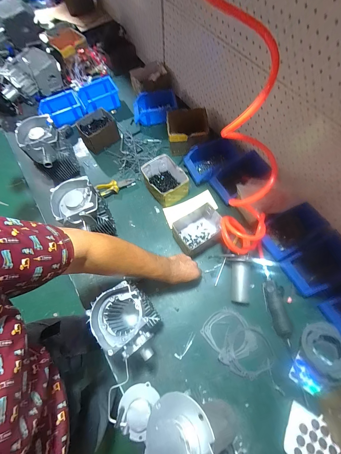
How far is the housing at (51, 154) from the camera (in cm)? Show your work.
Edge pixels: (24, 119), (71, 178)
Real size ≈ 26.0 cm
Size in pixels = √((71 - 24)² + (178 - 119)²) = 75 px
Focal length ≈ 210 px
Distance from the camera = focal length · real size / size in pixels = 210 · 26.0 / 75 = 72.8 cm
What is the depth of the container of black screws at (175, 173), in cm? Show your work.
Edge pixels: (152, 159), (180, 200)
Real size ≈ 17.9 cm
Size in pixels = √((180 - 152)² + (200 - 159)²) = 50 px
Distance from the camera = focal length · real size / size in pixels = 210 · 17.9 / 50 = 75.2 cm
